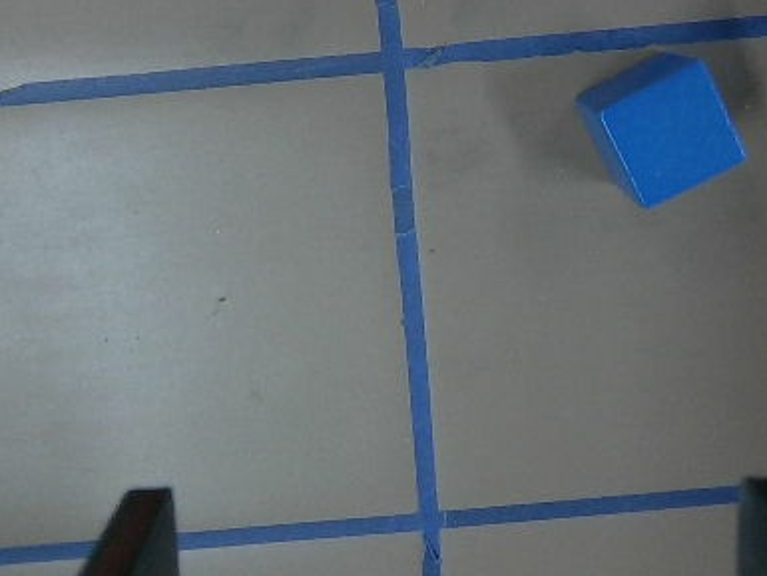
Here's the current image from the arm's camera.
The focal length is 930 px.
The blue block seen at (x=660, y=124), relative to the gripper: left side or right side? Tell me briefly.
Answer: Right, that's it.
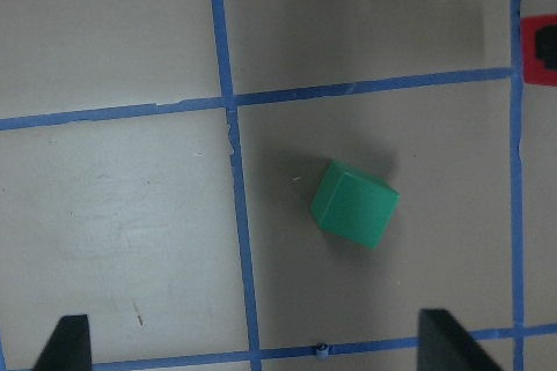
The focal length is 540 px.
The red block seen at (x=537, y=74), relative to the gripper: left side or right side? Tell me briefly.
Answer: Right, that's it.
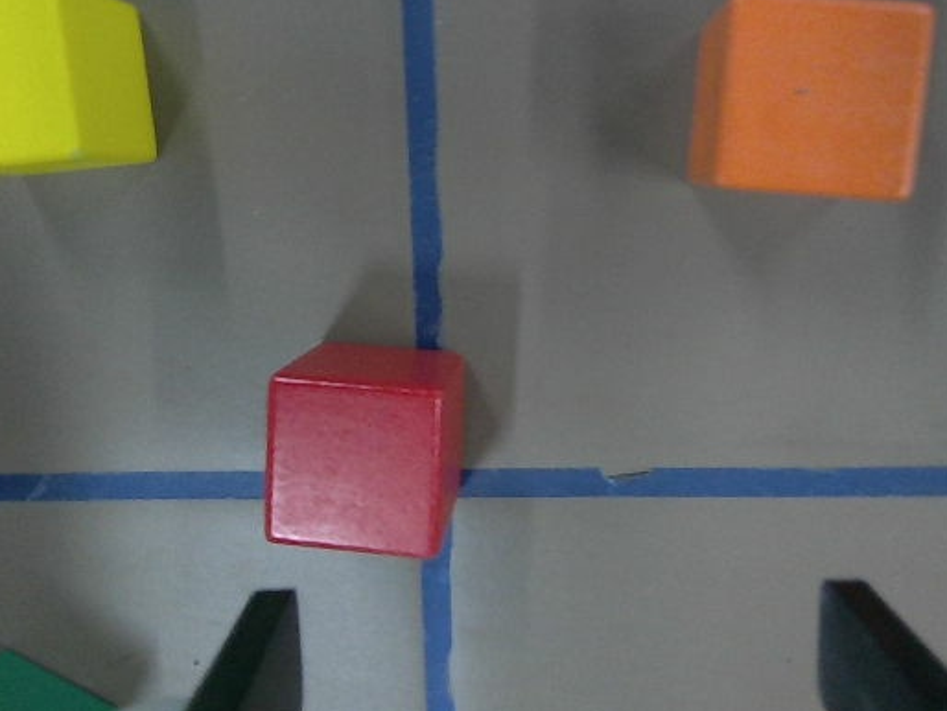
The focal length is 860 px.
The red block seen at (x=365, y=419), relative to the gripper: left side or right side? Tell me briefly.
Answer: Left, that's it.
